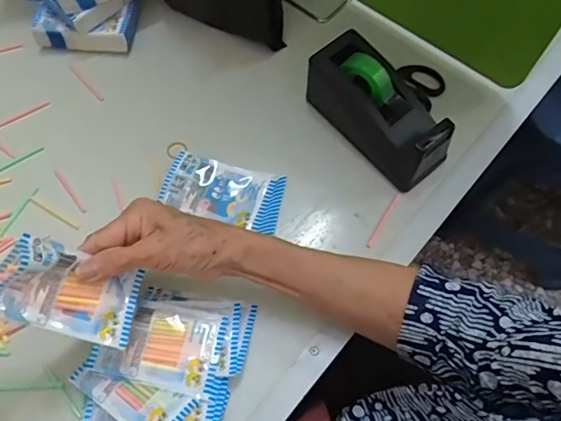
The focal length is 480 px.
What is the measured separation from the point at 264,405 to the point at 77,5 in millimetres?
443

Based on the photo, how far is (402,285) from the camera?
0.37 m

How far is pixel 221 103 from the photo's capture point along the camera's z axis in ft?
1.82

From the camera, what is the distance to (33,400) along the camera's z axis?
1.338 feet

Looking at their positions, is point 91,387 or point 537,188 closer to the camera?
point 91,387

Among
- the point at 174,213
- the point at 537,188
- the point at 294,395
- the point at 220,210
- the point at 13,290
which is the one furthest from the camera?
the point at 537,188

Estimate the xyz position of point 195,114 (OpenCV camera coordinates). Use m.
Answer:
(-0.099, -0.112, 0.558)

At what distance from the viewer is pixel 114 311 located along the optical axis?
0.37 meters

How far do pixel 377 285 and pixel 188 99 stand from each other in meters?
0.32

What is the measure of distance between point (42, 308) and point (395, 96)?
1.113 ft

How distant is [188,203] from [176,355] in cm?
14.3

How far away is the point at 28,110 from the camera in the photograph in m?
0.53

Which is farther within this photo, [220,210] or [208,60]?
[208,60]

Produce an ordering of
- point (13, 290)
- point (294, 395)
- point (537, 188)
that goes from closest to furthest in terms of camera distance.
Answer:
point (13, 290)
point (294, 395)
point (537, 188)

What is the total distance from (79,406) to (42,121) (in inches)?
12.07

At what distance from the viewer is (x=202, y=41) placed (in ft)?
1.86

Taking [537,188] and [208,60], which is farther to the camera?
[537,188]

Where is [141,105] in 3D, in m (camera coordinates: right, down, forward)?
(-0.160, -0.121, 0.555)

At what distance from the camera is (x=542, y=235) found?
3.788 feet

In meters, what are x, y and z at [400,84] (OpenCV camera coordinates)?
(0.112, -0.117, 0.450)

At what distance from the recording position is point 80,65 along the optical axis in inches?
21.64

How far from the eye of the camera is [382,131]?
1.464 feet

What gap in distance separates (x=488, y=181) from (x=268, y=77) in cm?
63.0
